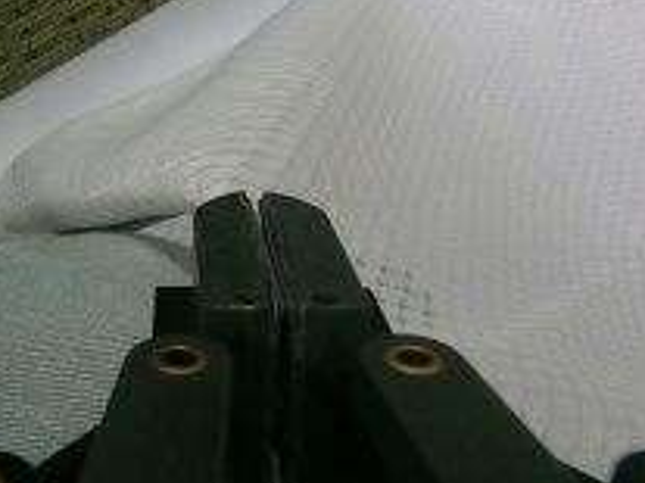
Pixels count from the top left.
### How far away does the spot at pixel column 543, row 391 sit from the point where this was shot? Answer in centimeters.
About 24.0 centimeters.

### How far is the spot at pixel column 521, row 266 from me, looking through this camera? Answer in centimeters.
About 28.5 centimeters.

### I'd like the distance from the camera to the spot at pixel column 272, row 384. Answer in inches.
About 3.2 inches.

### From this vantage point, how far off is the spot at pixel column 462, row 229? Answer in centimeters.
About 28.6 centimeters.

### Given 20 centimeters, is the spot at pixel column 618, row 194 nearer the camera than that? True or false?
False.

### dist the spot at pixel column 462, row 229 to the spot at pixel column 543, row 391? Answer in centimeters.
About 7.3 centimeters.

